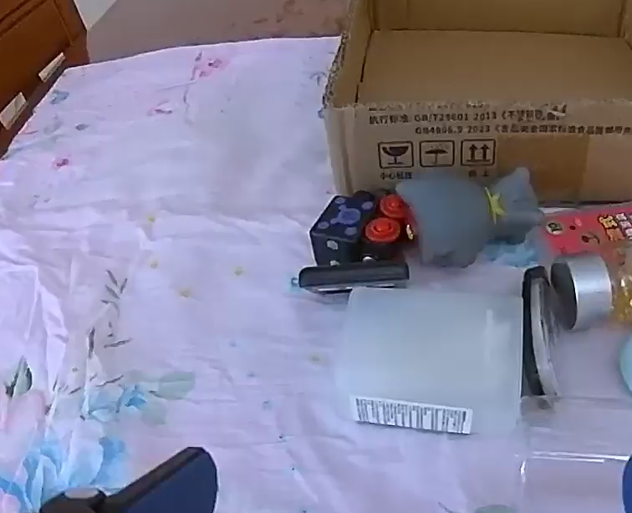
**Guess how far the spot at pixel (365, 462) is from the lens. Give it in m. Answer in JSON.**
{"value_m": 0.274}

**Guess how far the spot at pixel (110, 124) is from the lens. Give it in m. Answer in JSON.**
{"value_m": 0.510}

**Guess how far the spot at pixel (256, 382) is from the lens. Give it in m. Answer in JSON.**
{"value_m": 0.314}

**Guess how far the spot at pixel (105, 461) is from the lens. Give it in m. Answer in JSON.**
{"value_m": 0.289}

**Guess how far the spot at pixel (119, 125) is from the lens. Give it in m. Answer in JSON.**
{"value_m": 0.506}

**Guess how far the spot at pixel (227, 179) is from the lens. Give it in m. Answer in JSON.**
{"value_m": 0.430}

